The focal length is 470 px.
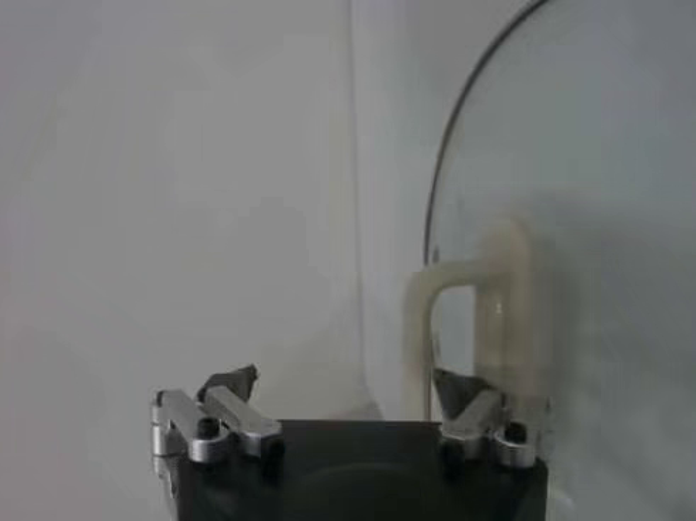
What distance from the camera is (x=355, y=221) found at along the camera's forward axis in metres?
0.536

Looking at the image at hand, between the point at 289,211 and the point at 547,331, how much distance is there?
0.333m

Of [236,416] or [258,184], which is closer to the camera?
[236,416]

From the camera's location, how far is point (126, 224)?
1.592ft

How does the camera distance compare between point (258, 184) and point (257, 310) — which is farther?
point (257, 310)

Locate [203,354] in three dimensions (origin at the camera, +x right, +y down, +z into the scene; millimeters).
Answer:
(-172, 112, 547)

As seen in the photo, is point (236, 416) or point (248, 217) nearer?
point (236, 416)

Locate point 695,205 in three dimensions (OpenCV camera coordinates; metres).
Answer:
(0.102, -0.016, 0.140)

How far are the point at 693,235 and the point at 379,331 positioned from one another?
0.373 meters

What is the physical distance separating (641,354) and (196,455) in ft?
0.505

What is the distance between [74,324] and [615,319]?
1.715 ft

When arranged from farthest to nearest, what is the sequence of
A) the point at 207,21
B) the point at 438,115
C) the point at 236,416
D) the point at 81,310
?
the point at 81,310, the point at 207,21, the point at 438,115, the point at 236,416

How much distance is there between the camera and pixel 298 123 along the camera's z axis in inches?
19.42

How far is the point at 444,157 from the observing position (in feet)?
0.954

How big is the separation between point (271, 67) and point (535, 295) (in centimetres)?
35.6

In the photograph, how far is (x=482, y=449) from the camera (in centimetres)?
14.9

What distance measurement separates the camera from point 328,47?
1.567ft

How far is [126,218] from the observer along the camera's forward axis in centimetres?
48.4

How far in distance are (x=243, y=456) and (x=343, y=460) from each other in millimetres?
32

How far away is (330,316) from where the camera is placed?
0.566 m

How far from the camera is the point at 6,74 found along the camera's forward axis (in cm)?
42.3

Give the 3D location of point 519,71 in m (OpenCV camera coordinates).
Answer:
(0.077, -0.085, 0.212)

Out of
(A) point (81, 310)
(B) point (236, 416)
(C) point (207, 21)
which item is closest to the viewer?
(B) point (236, 416)
